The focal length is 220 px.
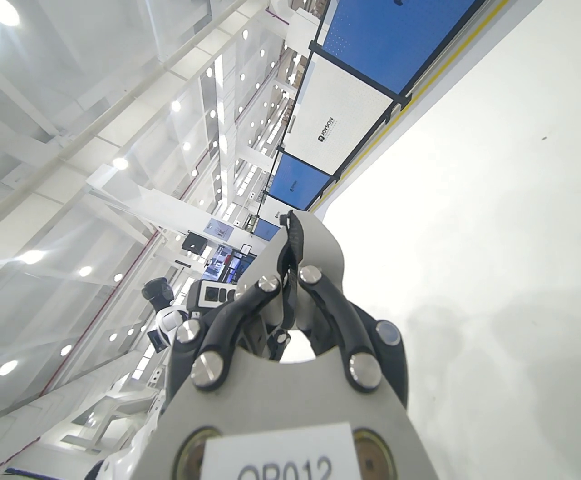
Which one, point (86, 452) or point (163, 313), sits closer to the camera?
point (163, 313)

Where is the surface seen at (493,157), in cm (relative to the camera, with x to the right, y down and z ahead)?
(21.0, -7.5, 21.7)

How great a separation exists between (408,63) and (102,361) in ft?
27.276

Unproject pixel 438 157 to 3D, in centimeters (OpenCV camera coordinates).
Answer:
(20.8, -10.2, 29.7)

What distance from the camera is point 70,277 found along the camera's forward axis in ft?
12.992

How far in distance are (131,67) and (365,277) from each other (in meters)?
5.721

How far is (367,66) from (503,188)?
2.280 m

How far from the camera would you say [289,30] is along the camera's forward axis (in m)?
5.481

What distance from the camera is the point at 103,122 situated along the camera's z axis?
3656 mm

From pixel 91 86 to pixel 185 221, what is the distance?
2708 mm

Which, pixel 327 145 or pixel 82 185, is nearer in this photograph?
pixel 327 145

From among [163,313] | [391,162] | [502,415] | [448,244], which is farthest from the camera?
[163,313]

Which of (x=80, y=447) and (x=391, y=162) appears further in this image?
(x=80, y=447)

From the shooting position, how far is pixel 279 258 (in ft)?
0.357

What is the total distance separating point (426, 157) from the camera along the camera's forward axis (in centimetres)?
32.4

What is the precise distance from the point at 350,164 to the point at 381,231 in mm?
2716

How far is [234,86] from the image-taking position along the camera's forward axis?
5.440 metres

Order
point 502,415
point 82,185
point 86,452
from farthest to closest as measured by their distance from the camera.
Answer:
point 86,452, point 82,185, point 502,415

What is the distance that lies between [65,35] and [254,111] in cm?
416.6

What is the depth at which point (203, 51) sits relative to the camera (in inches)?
173.50

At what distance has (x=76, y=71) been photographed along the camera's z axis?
10.242 feet

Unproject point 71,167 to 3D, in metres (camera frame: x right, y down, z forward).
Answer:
(-3.705, -1.005, 3.318)

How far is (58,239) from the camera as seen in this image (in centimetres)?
350.7
